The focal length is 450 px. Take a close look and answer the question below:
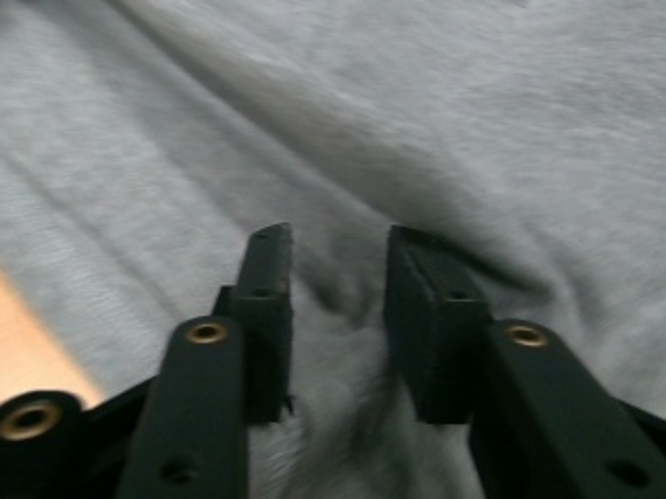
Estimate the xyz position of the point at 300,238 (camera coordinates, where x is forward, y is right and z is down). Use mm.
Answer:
(127, -9, -3)

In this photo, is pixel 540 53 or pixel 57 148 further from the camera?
pixel 540 53

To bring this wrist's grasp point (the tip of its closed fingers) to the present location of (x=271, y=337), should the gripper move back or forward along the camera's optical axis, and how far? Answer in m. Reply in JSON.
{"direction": "back", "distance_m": 0.037}

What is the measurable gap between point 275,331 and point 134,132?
10.5 centimetres

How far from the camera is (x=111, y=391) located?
8.8cm

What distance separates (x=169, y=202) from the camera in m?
0.13

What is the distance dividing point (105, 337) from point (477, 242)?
87 millimetres

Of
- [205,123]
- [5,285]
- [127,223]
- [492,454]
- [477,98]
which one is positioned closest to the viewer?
[492,454]

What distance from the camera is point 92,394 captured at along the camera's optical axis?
3.42 inches

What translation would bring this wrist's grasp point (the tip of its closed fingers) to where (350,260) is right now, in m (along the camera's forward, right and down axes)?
(0.008, 0.003, -0.003)

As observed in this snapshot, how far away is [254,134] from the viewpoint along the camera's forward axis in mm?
141

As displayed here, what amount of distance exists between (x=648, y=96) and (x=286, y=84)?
140 millimetres

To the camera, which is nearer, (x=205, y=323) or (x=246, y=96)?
(x=205, y=323)

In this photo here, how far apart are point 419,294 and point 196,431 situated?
46 millimetres

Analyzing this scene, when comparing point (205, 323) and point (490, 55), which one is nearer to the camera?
point (205, 323)

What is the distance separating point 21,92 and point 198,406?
15.5cm

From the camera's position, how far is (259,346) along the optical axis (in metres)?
0.08

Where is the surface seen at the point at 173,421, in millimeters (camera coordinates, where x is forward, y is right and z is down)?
(53, -19, 21)

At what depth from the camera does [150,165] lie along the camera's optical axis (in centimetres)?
13.9

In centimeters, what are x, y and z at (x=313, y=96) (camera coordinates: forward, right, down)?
(12.0, -0.5, -4.0)

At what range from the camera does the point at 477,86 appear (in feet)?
0.57

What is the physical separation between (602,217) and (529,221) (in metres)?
0.03

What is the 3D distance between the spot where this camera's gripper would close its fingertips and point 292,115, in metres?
0.05

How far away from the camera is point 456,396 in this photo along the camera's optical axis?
79mm

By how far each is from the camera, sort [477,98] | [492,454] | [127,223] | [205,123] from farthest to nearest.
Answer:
[477,98]
[205,123]
[127,223]
[492,454]

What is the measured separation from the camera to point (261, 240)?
9.5 cm

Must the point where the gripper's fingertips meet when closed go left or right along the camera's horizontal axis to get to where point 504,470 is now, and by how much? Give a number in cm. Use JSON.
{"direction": "right", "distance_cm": 2.3}
